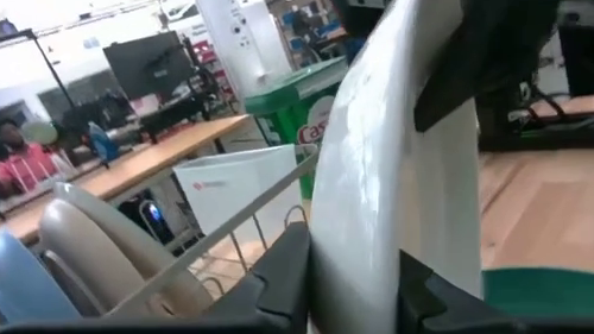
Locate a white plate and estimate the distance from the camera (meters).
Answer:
(386, 180), 0.078 meters

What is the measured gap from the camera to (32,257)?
0.280 m

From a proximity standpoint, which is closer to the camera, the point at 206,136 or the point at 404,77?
the point at 404,77

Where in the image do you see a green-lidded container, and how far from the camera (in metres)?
[298, 114], 0.581 metres

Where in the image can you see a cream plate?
(107, 256)

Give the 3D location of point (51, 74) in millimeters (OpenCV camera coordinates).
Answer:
(-2040, -770, 3166)

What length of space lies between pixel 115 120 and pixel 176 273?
3284 millimetres

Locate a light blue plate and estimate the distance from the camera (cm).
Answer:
[19, 275], 27.4 cm

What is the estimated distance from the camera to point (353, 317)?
76mm

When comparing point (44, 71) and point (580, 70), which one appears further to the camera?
point (44, 71)

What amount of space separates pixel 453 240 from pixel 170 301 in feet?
0.819

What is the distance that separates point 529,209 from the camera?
39.6cm

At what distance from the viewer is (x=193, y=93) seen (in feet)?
9.873

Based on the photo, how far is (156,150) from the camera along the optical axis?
246.5 cm

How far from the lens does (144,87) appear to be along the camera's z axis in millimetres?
2883

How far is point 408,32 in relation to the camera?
93mm

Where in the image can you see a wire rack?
[214, 233]

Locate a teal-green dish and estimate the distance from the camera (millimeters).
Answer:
(576, 298), 252 millimeters

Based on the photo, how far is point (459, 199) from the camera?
17.5 centimetres

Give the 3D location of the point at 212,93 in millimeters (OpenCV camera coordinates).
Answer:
(-684, -591, 3096)

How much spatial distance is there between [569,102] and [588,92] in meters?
0.384

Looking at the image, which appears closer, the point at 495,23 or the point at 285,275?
the point at 285,275

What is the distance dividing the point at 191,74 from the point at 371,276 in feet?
10.474
